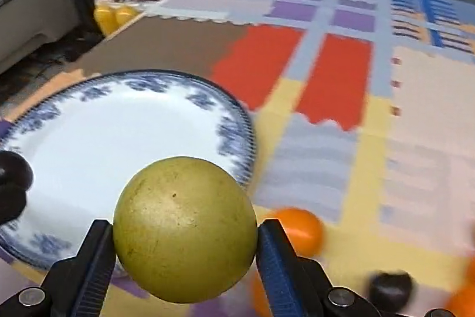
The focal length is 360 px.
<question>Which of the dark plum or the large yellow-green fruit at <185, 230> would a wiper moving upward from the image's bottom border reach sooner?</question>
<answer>The dark plum.</answer>
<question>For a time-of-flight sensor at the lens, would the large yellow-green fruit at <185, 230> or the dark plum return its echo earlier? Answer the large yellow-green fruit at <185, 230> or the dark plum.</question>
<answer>The large yellow-green fruit.</answer>
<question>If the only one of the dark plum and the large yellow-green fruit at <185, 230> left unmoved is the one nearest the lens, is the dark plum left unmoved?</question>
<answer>No.</answer>
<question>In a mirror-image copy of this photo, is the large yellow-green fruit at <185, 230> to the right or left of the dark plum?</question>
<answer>Right.</answer>
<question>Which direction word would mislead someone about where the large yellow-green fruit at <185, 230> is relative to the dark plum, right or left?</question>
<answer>Right.</answer>
